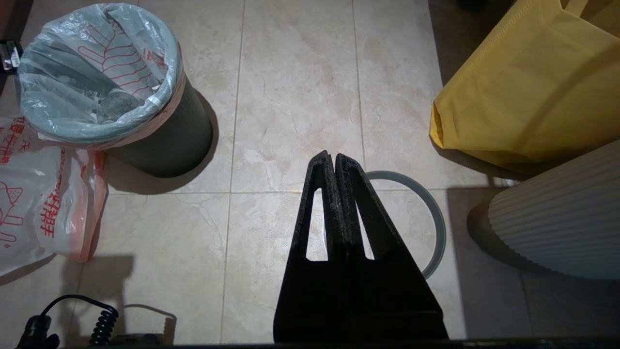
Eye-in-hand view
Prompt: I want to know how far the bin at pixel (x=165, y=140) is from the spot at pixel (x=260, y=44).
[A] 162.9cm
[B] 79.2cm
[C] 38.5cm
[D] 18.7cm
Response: [C] 38.5cm

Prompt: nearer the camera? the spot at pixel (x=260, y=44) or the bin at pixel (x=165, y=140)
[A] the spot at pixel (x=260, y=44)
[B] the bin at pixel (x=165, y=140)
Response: [B] the bin at pixel (x=165, y=140)

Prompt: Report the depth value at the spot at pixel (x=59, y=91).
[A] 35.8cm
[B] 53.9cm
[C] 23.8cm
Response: [B] 53.9cm

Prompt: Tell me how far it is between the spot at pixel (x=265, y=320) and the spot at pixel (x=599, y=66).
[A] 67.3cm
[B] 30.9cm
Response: [A] 67.3cm

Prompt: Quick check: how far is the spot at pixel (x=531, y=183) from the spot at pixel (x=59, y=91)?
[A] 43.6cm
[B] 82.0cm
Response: [B] 82.0cm

